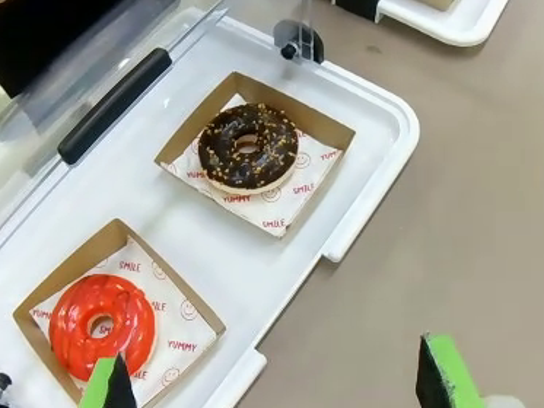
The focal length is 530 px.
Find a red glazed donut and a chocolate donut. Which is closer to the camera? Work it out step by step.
Red glazed donut: pixel (95, 297), depth ≈ 41.9 cm
Chocolate donut: pixel (248, 146), depth ≈ 48.9 cm
Depths: 41.9 < 48.9
Answer: red glazed donut
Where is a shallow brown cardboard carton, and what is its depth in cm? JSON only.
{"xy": [111, 236], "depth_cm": 45.6}
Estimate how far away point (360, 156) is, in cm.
50.1
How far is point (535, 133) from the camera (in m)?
0.51
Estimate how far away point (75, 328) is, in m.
0.41
